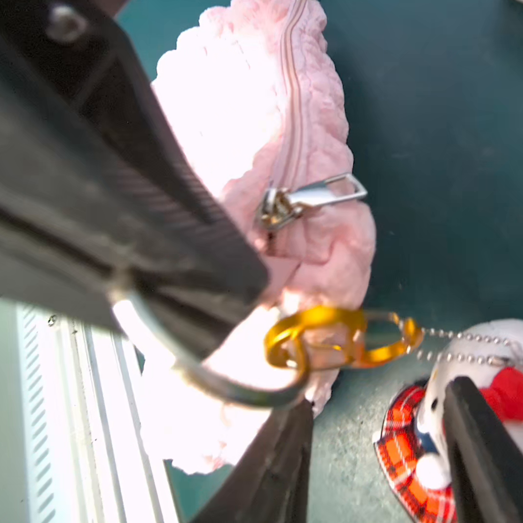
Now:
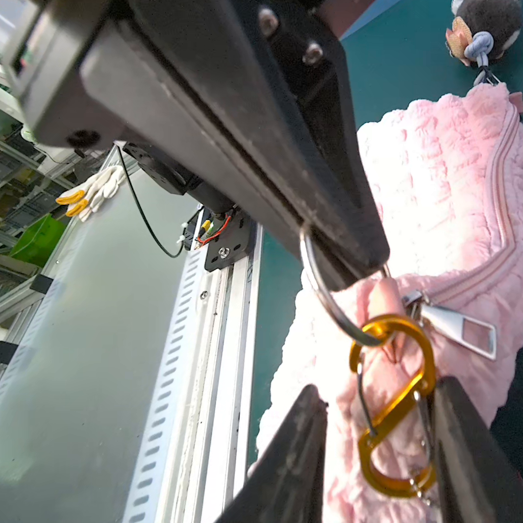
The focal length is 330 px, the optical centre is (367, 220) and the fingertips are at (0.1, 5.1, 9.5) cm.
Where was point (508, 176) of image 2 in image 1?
[296, 44]
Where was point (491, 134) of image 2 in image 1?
[281, 13]
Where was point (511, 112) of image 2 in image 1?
out of view
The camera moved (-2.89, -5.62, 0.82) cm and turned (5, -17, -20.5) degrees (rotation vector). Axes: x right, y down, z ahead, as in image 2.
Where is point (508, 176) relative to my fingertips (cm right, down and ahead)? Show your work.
Match in image 1: (296, 44)
Lens distortion: small, but non-square pixels can throw off triangulation
Estimated depth ≈ 20.4 cm
Right of the camera ≈ 8.7 cm
Down from the camera ≈ -2.5 cm
From the fingertips = (right, down, depth) − fingertips = (8.7, -2.5, 20.4) − (0.1, 5.1, 9.5) = (8.6, -7.6, 10.9) cm
Would closing now pinch that exact spot? no
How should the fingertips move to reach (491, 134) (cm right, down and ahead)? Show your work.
Match in image 1: (281, 13)
Lens distortion: small, but non-square pixels can throw off triangulation
Estimated depth ≈ 22.4 cm
Right of the camera ≈ 8.4 cm
Down from the camera ≈ -5.4 cm
From the fingertips = (right, down, depth) − fingertips = (8.4, -5.4, 22.4) − (0.1, 5.1, 9.5) = (8.3, -10.5, 12.9) cm
Would closing now pinch that exact spot? no
